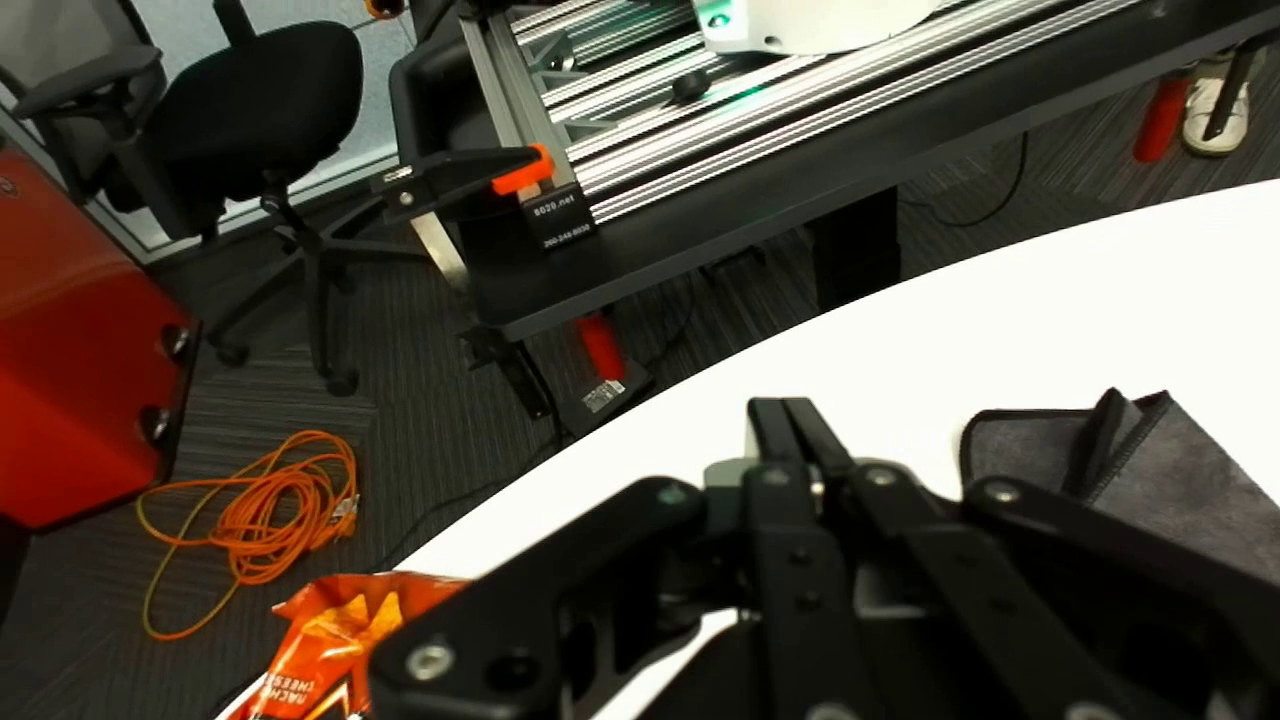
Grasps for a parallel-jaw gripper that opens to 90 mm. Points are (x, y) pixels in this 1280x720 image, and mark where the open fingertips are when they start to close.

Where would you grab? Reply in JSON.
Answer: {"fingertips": [[646, 117], [736, 71]]}

